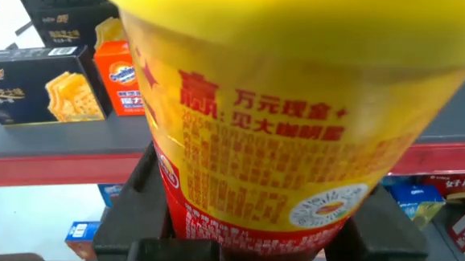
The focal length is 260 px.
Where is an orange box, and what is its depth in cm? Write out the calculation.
Position in the image: (113, 59)
Opposite edges: (109, 42), (127, 115)
Apparent span = √((127 − 109)² + (115 − 42)²) = 75 px
Actual span ≈ 10.2 cm
Depth = focal length × actual span / apparent span = 260 × 10.2 / 75 = 35.4 cm
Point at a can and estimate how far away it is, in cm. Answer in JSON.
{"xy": [271, 108], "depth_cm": 4.2}
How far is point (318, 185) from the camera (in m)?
0.054
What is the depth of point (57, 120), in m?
0.381
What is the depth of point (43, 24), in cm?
46.8
